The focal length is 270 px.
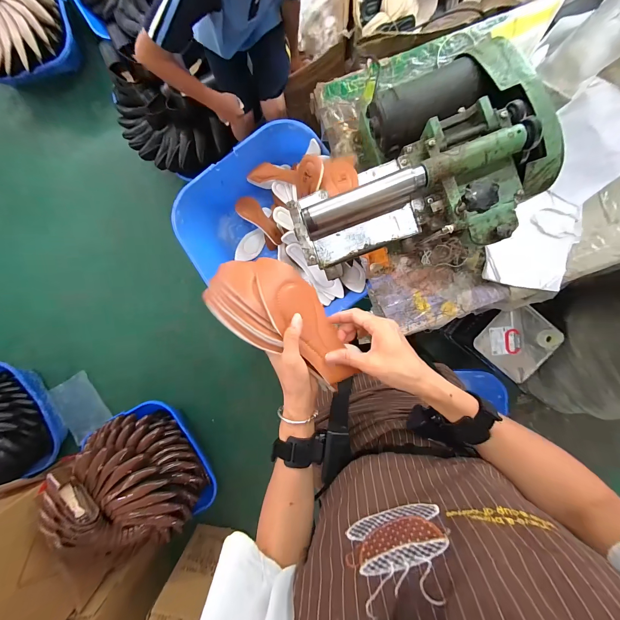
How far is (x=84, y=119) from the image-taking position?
4.461ft

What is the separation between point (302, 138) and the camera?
80.5 cm

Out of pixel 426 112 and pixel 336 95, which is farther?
pixel 336 95

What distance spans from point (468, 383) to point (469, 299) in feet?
2.34

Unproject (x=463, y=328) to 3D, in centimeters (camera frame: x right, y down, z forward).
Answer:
(61.4, 7.5, 107.7)

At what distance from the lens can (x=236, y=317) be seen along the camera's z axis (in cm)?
33.9

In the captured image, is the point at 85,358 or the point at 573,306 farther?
the point at 85,358

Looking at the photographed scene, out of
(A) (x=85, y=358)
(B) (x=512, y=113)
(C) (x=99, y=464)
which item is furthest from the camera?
(A) (x=85, y=358)

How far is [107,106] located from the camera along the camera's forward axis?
1365 millimetres

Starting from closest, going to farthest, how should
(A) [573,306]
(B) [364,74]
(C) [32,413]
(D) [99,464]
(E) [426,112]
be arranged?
(E) [426,112] → (B) [364,74] → (A) [573,306] → (D) [99,464] → (C) [32,413]

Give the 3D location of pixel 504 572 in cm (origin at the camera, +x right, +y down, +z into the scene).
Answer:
(12.5, 16.8, 17.3)

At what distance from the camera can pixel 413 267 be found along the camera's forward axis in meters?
0.64

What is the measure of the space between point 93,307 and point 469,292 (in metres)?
1.92

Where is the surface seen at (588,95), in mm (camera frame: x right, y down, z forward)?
(525, -404, 509)

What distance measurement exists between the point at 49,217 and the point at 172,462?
58.45 inches

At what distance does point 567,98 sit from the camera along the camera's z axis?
0.51 metres

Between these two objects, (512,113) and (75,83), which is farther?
(75,83)

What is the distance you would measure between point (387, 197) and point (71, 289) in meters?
1.92

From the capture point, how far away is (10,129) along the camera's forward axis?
1465 mm

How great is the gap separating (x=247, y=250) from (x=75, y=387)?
4.274 ft

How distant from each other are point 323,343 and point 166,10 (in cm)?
75.4

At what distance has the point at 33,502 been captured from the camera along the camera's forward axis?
3.416 ft

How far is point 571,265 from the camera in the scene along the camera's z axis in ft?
2.01
